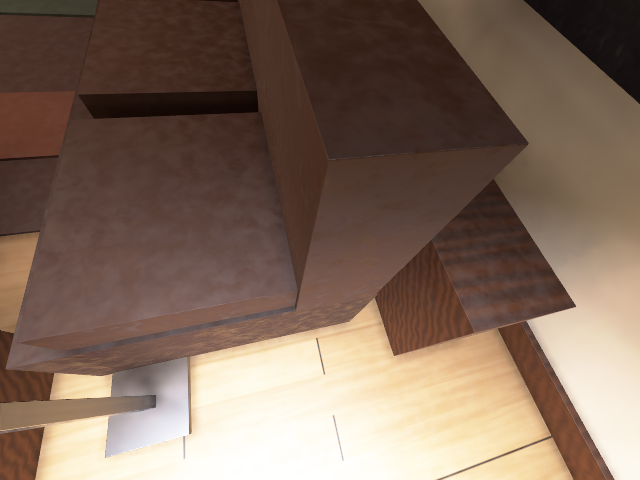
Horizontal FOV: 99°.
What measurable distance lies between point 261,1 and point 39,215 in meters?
1.359

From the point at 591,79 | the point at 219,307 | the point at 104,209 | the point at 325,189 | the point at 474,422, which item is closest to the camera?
the point at 325,189

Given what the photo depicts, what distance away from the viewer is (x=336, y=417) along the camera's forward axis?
3.367ft

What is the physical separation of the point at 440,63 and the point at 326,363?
104.7 centimetres

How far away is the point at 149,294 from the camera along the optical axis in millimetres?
630

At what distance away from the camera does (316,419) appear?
1015 mm

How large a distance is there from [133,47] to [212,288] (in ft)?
3.391

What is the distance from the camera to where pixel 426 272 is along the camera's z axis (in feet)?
2.754

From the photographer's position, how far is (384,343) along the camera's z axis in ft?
3.859

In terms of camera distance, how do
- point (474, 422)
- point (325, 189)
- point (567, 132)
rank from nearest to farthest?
point (325, 189), point (567, 132), point (474, 422)

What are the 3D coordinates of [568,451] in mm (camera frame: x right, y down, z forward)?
(931, 793, 1033)

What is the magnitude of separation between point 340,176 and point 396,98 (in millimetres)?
130

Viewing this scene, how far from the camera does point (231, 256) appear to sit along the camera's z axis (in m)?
0.699

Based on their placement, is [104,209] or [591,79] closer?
[104,209]

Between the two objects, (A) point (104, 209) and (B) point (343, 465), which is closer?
(A) point (104, 209)

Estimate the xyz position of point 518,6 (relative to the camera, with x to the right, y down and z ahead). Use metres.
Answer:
(0.726, -0.854, 1.008)

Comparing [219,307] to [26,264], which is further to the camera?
[26,264]

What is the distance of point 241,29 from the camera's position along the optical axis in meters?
1.199

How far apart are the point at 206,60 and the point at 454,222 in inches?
42.71

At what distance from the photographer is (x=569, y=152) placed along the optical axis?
91.7 cm

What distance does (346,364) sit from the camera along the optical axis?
43.99 inches

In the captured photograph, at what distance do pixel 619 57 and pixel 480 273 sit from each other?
51.4 cm

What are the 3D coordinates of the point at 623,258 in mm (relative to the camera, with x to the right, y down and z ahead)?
(902, 55, 820)
